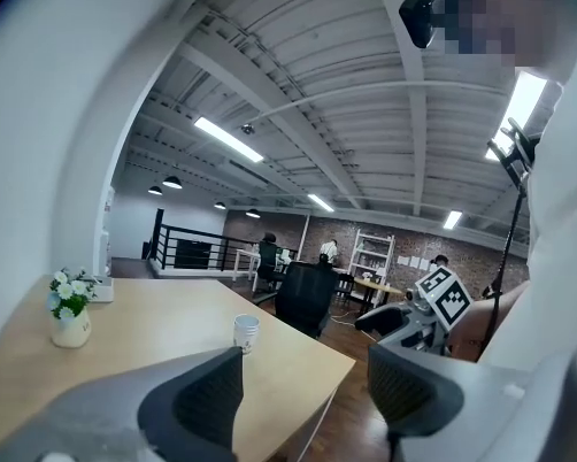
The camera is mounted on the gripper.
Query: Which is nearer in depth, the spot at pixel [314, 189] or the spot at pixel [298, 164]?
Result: spot at pixel [298, 164]
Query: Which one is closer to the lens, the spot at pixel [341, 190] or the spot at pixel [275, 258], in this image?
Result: spot at pixel [275, 258]
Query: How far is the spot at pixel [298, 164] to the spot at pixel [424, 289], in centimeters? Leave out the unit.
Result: 406
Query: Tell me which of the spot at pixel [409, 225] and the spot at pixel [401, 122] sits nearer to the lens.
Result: spot at pixel [401, 122]
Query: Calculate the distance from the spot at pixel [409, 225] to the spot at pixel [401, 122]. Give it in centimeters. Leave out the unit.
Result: 316
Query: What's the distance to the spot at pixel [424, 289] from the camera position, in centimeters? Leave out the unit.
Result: 23
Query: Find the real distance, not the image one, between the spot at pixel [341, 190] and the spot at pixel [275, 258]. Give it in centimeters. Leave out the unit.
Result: 220
